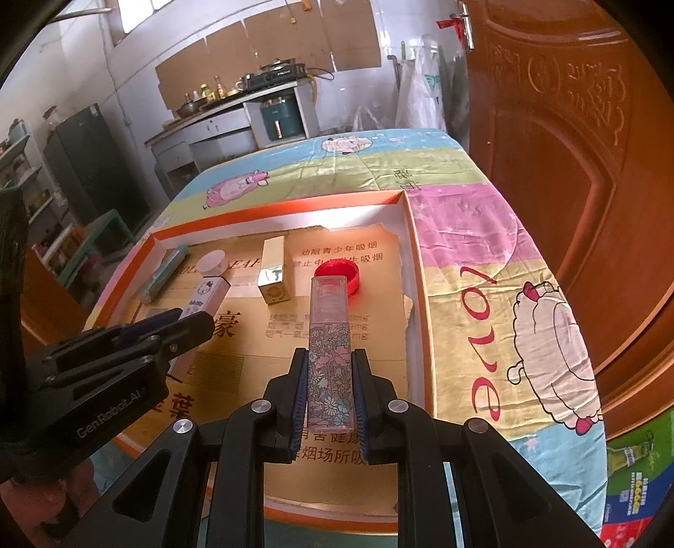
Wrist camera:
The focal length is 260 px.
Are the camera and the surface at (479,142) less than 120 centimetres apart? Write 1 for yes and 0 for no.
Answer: 1
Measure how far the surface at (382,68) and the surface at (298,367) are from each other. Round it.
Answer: I get 202 centimetres.
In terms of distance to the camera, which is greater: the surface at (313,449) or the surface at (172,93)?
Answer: The surface at (172,93) sits farther back.
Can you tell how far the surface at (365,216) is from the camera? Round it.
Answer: Roughly 22 centimetres from the viewpoint.
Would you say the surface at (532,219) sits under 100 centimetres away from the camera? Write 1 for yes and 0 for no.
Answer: 1
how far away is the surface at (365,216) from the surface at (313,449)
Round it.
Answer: Straight line: 18 centimetres.
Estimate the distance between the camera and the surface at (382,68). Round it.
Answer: Somewhere near 131 centimetres.
